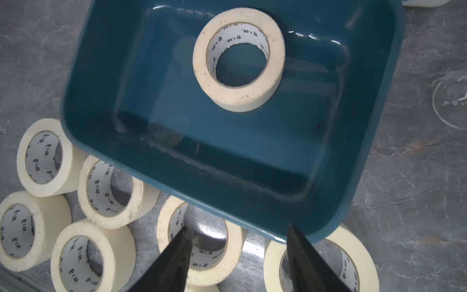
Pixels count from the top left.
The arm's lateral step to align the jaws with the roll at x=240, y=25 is 0.003 m right.
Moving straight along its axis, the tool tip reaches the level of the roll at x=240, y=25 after 0.182 m.
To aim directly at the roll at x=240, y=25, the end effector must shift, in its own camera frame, up.
